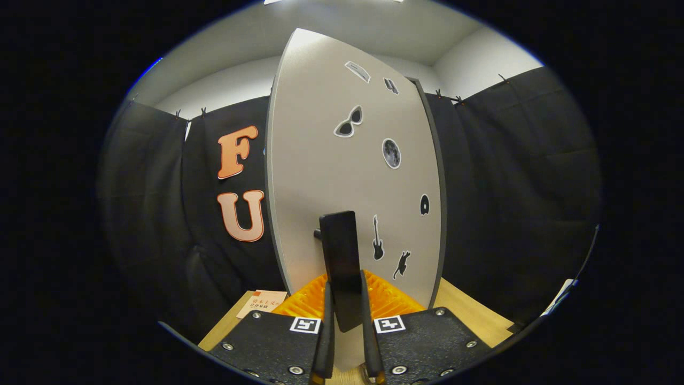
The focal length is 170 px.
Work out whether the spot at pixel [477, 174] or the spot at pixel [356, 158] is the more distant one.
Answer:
The spot at pixel [477, 174]
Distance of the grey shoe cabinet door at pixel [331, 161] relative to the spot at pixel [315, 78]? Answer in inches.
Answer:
Roughly 4.0 in
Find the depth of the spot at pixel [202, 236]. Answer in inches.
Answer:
Roughly 28.4 in
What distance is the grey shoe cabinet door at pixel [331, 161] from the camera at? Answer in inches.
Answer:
Roughly 5.6 in
